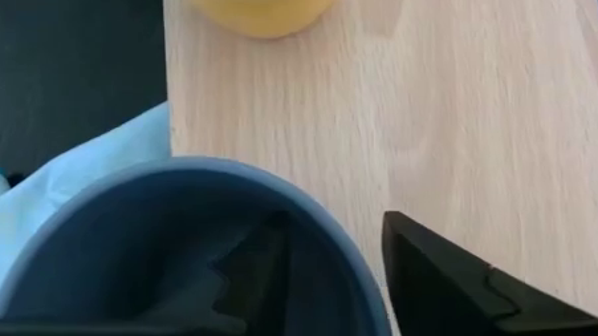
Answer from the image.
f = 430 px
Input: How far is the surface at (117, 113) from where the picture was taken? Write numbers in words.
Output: two hundred thirty-seven millimetres
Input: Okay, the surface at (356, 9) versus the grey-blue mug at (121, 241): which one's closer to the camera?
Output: the grey-blue mug at (121, 241)
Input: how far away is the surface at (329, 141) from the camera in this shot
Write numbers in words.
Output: one hundred eighty-six millimetres
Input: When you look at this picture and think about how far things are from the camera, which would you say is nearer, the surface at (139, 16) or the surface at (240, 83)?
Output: the surface at (240, 83)
